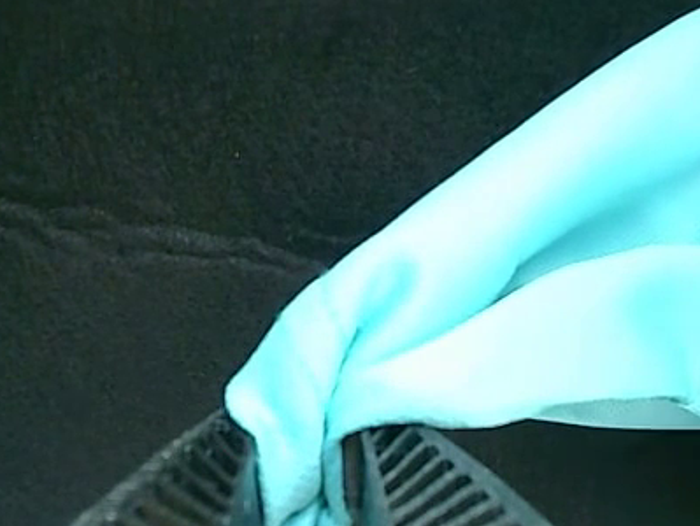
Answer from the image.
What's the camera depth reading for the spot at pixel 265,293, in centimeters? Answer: 24.9 cm
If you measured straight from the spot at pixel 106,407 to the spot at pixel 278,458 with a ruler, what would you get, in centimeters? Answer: 14.7 cm
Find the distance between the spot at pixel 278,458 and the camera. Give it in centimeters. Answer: 11.9 cm
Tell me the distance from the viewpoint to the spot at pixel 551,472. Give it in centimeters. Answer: 23.5 cm
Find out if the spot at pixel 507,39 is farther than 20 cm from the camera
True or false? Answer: True
